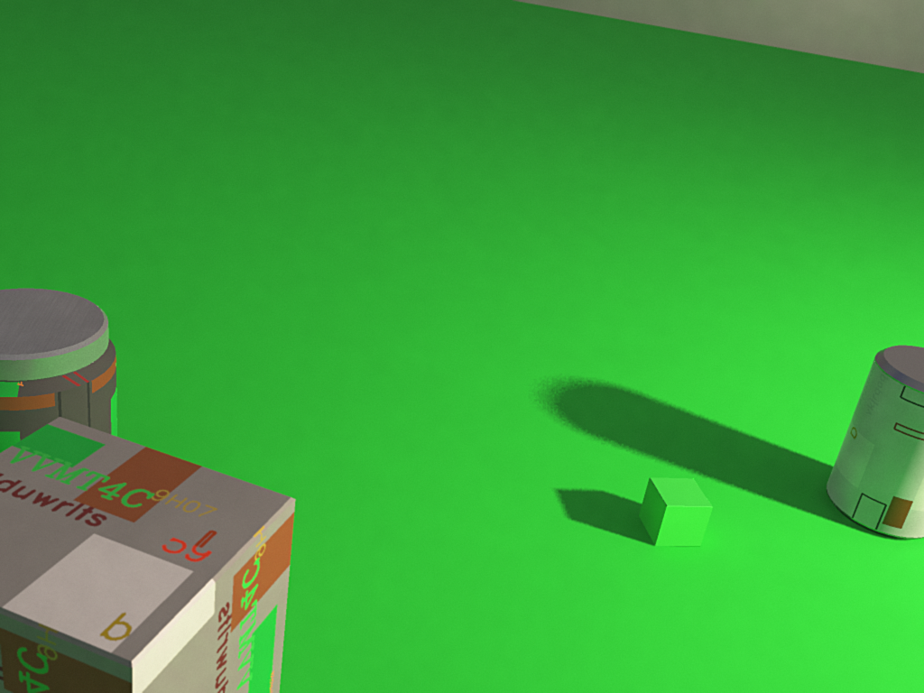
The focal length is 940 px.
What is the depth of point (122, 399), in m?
0.63
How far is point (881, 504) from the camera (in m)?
0.61
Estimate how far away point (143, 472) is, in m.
0.23
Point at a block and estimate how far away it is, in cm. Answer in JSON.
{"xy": [675, 512], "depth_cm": 56.3}
